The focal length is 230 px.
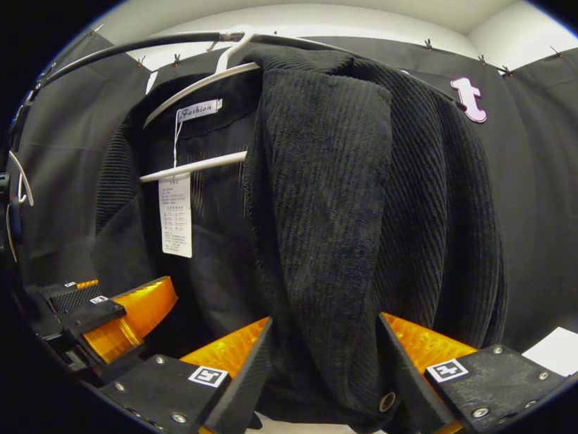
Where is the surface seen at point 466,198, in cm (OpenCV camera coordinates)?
(10.3, -1.2, 10.1)

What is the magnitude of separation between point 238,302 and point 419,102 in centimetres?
22.7

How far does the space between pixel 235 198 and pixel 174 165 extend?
3.26 inches

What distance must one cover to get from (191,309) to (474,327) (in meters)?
0.251

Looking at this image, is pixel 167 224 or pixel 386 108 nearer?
pixel 386 108

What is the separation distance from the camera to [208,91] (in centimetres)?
18.2

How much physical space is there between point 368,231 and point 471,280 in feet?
0.273

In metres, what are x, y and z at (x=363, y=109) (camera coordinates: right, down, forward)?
(0.035, -0.061, 0.095)

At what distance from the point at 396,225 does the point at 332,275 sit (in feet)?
0.175

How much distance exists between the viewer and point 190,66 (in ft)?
2.711

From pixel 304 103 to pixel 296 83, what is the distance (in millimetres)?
19

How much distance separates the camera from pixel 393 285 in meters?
0.119

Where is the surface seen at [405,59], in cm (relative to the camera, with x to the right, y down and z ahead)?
(50.4, -84.2, 68.9)

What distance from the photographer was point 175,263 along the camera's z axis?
208mm

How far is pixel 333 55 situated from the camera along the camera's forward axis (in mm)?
123

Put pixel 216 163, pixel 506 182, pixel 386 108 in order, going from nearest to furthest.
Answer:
pixel 386 108, pixel 216 163, pixel 506 182

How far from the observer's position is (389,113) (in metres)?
0.097

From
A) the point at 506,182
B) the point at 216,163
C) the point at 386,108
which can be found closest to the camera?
the point at 386,108

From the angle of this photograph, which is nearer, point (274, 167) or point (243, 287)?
point (274, 167)

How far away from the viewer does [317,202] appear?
0.099 meters

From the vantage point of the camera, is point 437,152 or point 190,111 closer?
point 437,152

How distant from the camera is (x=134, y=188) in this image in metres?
0.181

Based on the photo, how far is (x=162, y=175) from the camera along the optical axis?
0.638 feet
